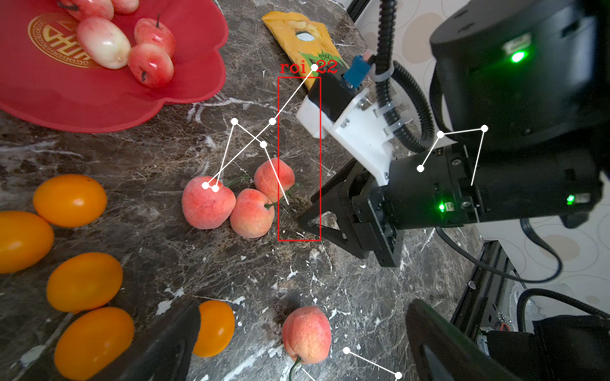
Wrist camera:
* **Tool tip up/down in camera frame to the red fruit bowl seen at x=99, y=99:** up
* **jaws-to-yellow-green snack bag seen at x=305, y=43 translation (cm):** right: 1 / up: 13 / forward: 38
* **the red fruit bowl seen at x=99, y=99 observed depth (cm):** 19
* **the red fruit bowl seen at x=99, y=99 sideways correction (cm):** left: 18
